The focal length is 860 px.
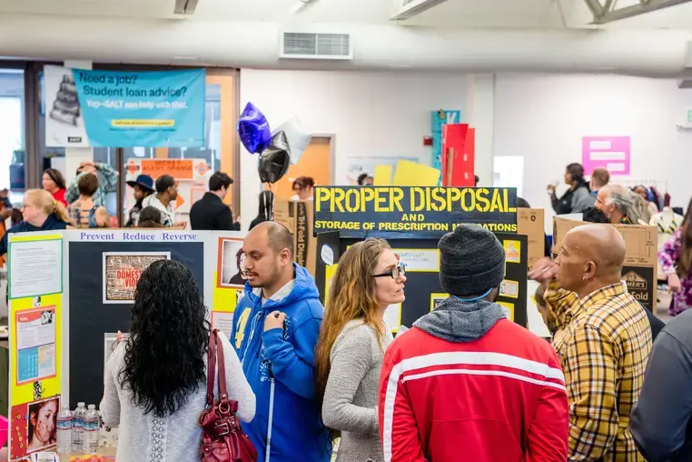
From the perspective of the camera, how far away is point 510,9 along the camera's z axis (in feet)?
30.8

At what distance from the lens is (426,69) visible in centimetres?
869

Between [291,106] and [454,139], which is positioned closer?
[454,139]

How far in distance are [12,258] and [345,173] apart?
27.8 feet

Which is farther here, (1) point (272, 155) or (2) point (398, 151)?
(2) point (398, 151)

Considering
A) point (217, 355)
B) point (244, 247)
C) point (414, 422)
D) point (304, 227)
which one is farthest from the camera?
point (304, 227)

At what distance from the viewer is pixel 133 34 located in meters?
8.12

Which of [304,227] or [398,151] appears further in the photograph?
[398,151]

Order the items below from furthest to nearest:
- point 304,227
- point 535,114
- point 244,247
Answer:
point 535,114, point 304,227, point 244,247

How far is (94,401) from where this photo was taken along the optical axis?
11.5 ft

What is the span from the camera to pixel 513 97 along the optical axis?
39.9 ft

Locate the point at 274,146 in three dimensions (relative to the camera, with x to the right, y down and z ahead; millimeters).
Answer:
(-388, -457, 4661)

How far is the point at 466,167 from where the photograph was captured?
17.3 ft

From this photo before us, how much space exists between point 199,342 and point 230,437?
279 millimetres

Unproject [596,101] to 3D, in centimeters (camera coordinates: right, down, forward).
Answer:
(359, -186, 1236)

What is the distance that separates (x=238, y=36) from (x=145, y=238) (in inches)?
200

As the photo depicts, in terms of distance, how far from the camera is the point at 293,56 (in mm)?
8379

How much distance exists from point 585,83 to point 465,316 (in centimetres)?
1100

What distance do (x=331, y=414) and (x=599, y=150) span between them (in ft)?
34.9

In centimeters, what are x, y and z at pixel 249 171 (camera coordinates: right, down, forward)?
(-124, -76, 1096)

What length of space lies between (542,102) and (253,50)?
5.35 m

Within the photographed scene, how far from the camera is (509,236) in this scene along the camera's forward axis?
3750 mm

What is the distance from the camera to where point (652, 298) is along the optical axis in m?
4.44
